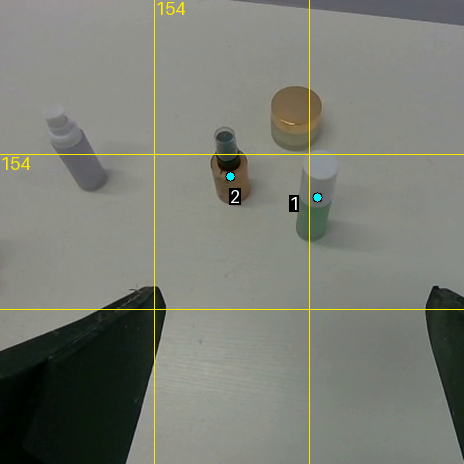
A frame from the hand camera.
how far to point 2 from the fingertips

11.6 inches

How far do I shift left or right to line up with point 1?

right by 0.8 inches

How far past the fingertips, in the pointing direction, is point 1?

7.5 inches

